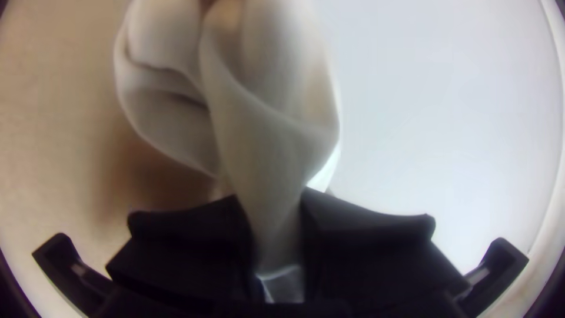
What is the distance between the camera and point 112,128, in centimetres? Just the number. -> 11.2
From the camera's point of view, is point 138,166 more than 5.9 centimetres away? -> Yes.
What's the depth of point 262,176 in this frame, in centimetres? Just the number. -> 8.1
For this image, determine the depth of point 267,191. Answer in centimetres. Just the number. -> 7.9
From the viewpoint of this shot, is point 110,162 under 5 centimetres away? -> No.
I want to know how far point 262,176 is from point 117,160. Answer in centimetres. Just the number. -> 12.2
